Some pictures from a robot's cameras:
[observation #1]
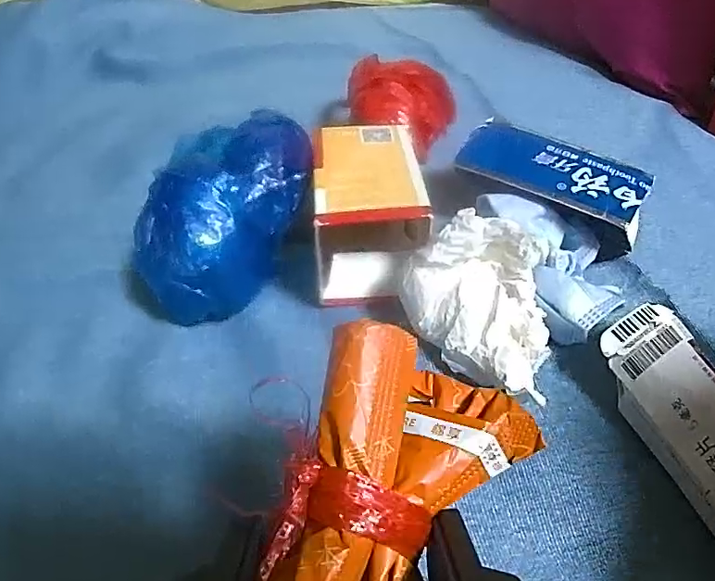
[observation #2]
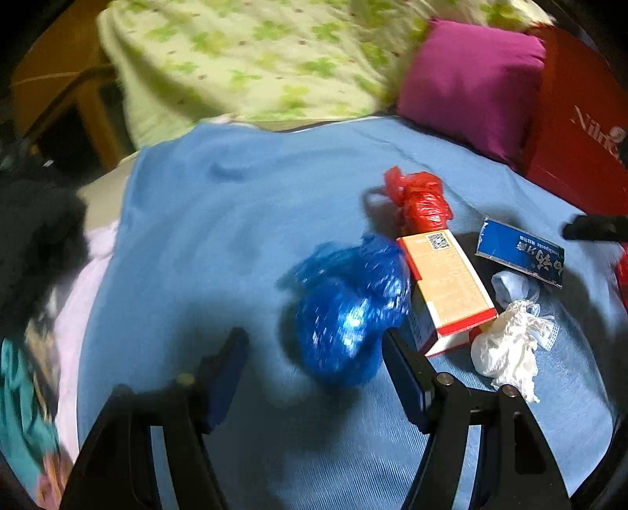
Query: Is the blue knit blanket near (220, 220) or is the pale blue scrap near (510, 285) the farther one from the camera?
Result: the blue knit blanket
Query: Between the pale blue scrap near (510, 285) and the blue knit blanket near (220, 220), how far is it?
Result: 0.327 metres
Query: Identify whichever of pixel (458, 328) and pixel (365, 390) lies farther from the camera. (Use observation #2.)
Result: pixel (365, 390)
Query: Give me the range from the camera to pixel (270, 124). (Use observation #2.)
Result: 0.537 metres
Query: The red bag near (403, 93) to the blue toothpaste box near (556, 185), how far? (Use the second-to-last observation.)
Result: 0.101 metres
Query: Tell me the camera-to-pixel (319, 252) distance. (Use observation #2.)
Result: 0.167 metres
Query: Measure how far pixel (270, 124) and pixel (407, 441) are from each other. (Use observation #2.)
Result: 0.665 metres
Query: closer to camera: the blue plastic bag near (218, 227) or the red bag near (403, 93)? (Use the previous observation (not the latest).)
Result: the blue plastic bag
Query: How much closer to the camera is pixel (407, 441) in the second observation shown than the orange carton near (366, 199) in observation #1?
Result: 0.112 metres
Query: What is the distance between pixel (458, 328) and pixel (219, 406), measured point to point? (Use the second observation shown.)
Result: 0.128 metres
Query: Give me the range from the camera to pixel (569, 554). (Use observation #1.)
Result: 0.164 metres
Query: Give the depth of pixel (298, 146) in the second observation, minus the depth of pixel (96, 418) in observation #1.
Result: 0.212 metres
